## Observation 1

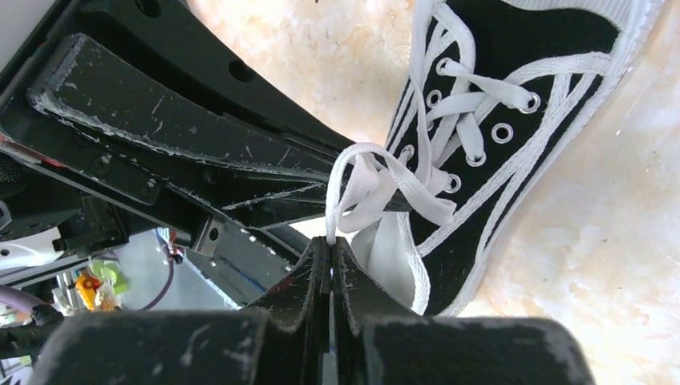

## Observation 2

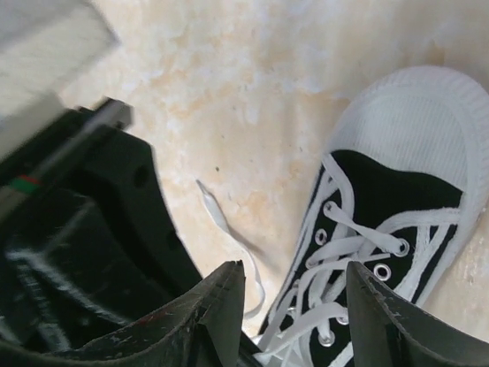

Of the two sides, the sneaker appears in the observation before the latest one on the right.
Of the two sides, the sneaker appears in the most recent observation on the right.
